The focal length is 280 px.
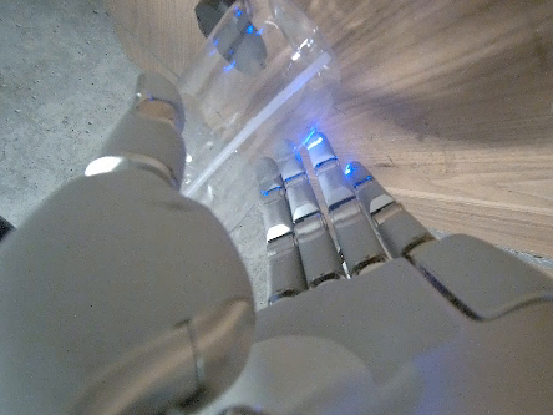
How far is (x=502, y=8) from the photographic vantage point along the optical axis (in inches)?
3.83

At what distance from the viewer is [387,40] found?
147mm

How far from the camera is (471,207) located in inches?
8.55

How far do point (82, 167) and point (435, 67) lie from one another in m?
0.782

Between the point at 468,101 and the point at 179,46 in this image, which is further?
the point at 179,46

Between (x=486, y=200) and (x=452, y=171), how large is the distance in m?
0.035

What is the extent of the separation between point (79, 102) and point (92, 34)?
0.459 ft

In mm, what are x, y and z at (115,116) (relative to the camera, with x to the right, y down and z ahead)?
(-369, -195, 728)

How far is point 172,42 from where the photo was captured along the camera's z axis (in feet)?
1.322

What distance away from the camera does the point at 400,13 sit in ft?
0.425

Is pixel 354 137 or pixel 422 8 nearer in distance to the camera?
pixel 422 8

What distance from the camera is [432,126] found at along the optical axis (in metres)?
0.174

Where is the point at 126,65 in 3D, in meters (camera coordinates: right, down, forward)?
(-0.339, -0.302, 0.718)

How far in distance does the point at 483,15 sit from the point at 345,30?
0.078 meters

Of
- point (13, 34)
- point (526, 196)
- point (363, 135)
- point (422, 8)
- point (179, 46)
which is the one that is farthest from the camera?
point (13, 34)

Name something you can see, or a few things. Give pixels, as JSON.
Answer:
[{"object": "clear bottle", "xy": [253, 60]}]

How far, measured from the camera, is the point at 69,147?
27.85 inches

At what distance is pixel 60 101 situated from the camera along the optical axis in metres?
0.689
